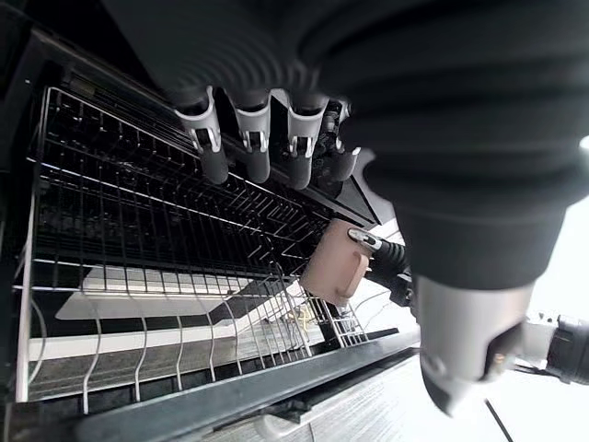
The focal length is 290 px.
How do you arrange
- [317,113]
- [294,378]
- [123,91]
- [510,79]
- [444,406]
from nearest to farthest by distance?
1. [510,79]
2. [444,406]
3. [317,113]
4. [123,91]
5. [294,378]

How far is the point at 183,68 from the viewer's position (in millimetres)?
74

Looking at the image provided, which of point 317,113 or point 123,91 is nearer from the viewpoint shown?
point 317,113

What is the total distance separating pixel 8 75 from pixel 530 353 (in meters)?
0.553

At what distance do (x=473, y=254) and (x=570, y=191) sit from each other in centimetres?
1.9

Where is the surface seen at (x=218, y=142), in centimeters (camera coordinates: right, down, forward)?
(-4.0, -4.6, 14.2)

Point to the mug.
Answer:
[333,263]

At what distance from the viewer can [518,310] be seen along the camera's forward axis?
7.0 centimetres

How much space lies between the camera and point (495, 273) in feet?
0.206

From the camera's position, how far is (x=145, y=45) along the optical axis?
0.068 meters

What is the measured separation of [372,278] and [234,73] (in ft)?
1.314

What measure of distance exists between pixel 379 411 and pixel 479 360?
1411 millimetres

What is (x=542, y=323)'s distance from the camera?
1.070 feet

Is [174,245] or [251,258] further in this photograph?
[251,258]

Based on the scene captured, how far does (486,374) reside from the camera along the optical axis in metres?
0.079

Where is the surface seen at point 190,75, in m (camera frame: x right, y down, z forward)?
(-0.029, -0.043, 0.077)

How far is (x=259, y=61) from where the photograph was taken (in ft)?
0.223

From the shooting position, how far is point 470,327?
0.074 m
